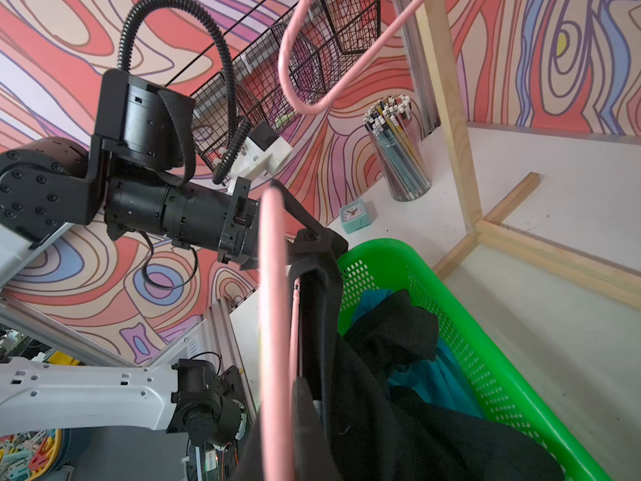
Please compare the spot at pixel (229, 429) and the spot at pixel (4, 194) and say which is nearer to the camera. the spot at pixel (229, 429)
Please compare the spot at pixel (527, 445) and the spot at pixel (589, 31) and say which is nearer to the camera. the spot at pixel (527, 445)
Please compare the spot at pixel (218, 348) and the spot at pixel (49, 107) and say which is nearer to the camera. the spot at pixel (49, 107)
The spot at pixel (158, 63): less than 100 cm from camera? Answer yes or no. yes
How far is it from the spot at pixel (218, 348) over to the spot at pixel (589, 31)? roughly 82.4 cm
